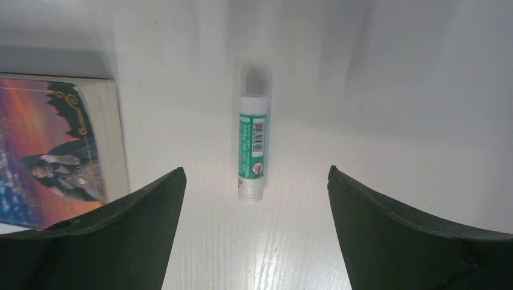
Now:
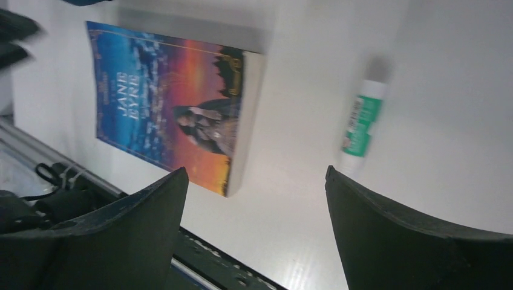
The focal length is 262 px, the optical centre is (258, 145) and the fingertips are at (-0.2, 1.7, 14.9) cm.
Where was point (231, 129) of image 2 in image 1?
[94, 172]
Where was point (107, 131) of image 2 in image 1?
out of view
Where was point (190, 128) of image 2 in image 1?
[49, 179]
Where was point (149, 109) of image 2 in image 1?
out of view
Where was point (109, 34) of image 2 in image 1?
out of view
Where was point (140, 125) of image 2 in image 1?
out of view
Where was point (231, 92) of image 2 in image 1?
[81, 131]
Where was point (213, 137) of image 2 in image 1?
[78, 184]
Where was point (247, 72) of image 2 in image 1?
[89, 108]
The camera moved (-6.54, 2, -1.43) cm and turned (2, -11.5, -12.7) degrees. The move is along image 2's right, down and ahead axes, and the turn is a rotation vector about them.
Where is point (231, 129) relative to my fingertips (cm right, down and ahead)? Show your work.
Same point in image 1: (94, 172)
Lens distortion: small
Corrected for the turn = (94, 172) rotated by (-2, 11.5, 12.7) degrees = (157, 150)
Shift in x = 157 - 231 = -74 px
Pixels from centre = 157 - 258 = -101 px
Depth = (focal length * move right - pixels from centre * move ahead) / shift = (262 * (-6.54) - (-101) * (-1.43)) / (-74) = (-1713.48 - 144.43) / (-74) = -1857.91 / (-74) = 25.1 cm
Right of the camera = (x - centre x) * depth / focal length = (231 - 258) * 25.1 / 262 = -2.6 cm
Down from the camera = (y - centre y) * depth / focal length = (129 - 145) * 25.1 / 262 = -1.5 cm
From the fingertips = (right, down, depth) - fingertips = (-2.6, -1.5, 25.1) - (-0.2, 1.7, 14.9) = (-2.4, -3.2, 10.2) cm
Is that point where the fingertips would close? no
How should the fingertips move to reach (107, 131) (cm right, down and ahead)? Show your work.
Same point in image 1: out of view, so can't triangulate
Estimated depth ≈ 33.2 cm
Right of the camera ≈ -19.4 cm
Down from the camera ≈ -1.8 cm
From the fingertips = (right, down, depth) - fingertips = (-19.4, -1.8, 33.2) - (-0.2, 1.7, 14.9) = (-19.2, -3.5, 18.3) cm
Is that point where the fingertips would close? no
